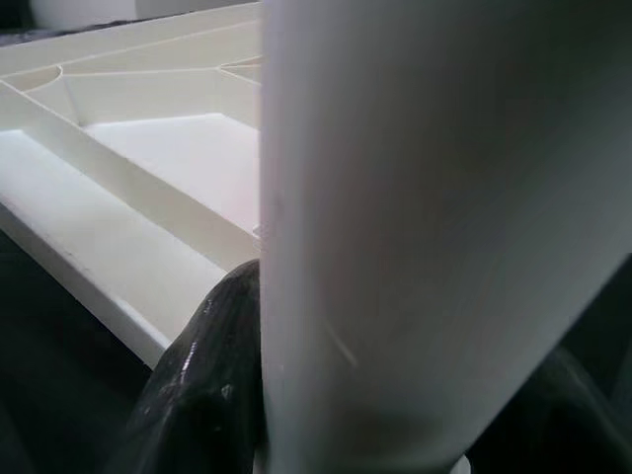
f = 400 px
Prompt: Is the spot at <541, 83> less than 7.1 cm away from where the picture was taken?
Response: Yes.

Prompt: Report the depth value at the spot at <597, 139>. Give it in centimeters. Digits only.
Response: 4.2

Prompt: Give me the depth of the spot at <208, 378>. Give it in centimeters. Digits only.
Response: 5.7

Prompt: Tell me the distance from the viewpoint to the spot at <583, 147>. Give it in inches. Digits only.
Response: 1.7

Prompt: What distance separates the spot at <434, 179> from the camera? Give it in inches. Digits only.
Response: 1.8

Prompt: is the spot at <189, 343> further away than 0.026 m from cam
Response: Yes.

